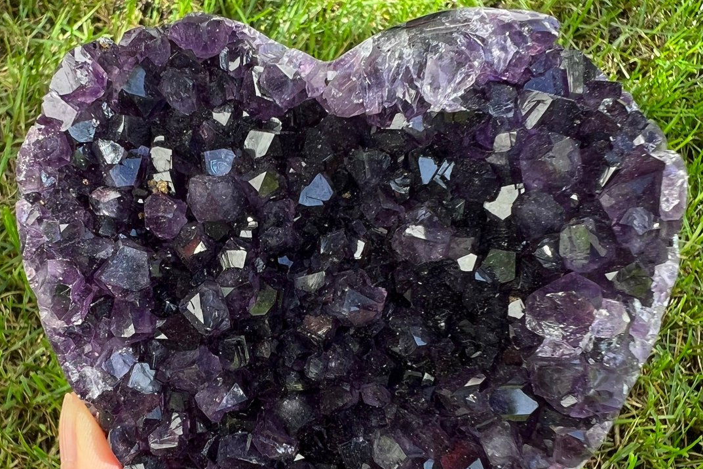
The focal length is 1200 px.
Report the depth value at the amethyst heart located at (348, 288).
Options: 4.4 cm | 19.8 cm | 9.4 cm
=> 19.8 cm
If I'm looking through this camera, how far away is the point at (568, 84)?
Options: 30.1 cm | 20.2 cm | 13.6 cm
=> 20.2 cm
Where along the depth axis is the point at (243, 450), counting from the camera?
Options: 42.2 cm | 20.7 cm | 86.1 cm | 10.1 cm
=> 20.7 cm
